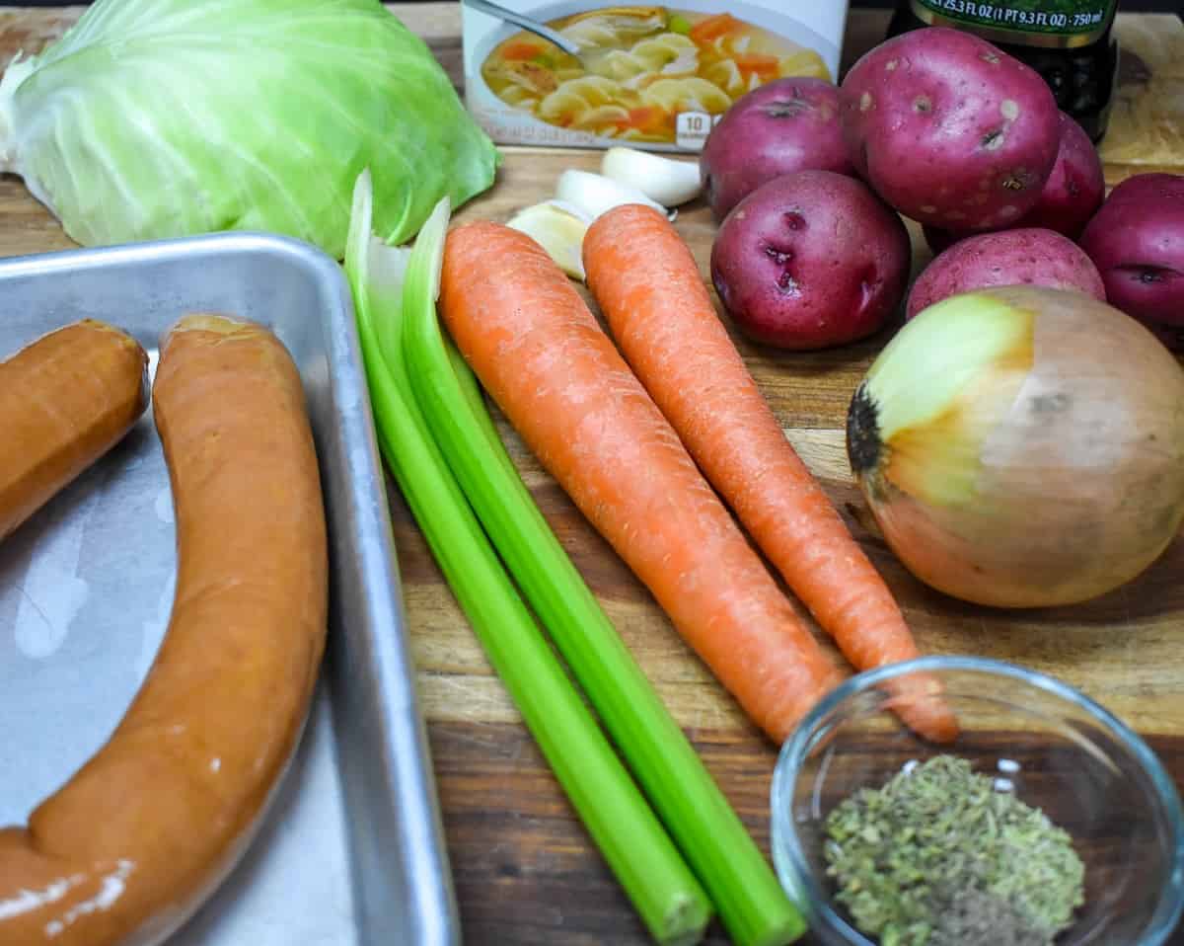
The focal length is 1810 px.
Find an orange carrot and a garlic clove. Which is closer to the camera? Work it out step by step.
Orange carrot: at (740, 435), depth: about 48.9 cm
Garlic clove: at (599, 193), depth: about 58.2 cm
Depths: 48.9 < 58.2
Answer: orange carrot
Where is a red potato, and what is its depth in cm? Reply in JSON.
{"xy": [951, 129], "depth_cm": 48.6}
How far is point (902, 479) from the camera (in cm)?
43.7
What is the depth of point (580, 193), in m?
0.585
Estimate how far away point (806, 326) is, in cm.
52.0
